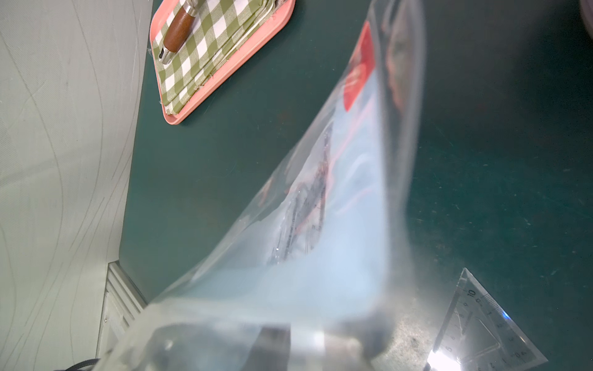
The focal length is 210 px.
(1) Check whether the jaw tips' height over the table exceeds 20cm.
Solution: No
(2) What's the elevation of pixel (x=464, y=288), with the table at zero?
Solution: 0.0cm
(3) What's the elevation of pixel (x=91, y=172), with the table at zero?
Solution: 6.5cm
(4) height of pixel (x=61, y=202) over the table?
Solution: 10.2cm
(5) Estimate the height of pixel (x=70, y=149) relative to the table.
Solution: 9.9cm
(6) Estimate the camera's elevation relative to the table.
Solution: 22.0cm
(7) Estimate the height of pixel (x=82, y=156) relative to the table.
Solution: 8.2cm
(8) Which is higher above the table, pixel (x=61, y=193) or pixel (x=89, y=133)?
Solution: Pixel (x=61, y=193)
